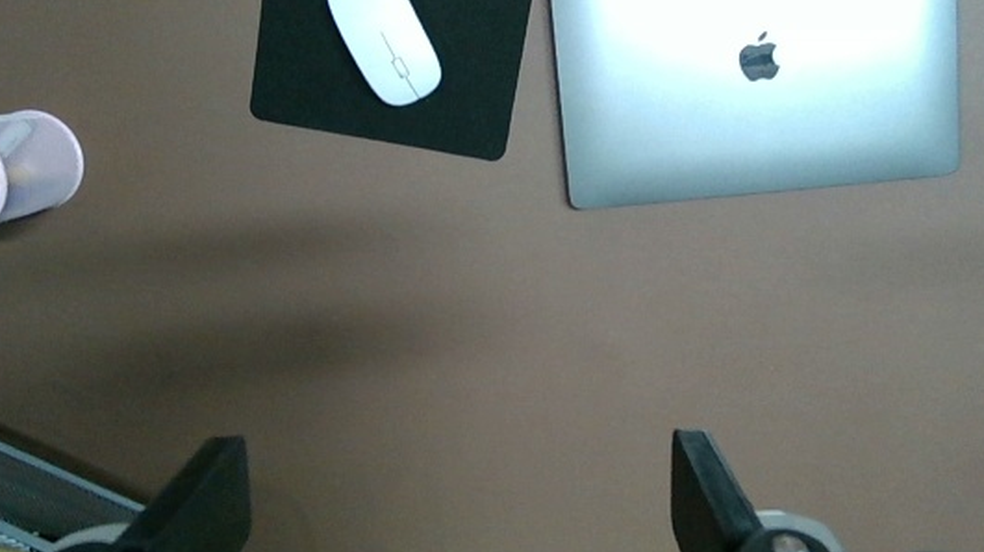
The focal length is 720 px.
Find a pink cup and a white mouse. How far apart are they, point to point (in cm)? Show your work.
Pink cup: pixel (4, 171), depth ≈ 49.6 cm
White mouse: pixel (386, 34), depth ≈ 53.3 cm
Gap across the image ≈ 28.0 cm
Depth gap = 53.3 - 49.6 = 3.7 cm
Distance = sqrt(gap across the image^2 + depth gap^2) = sqrt(28.0^2 + 3.7^2) = 28.2 cm
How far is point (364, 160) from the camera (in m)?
0.57
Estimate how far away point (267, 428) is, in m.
0.61
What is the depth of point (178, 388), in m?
0.60
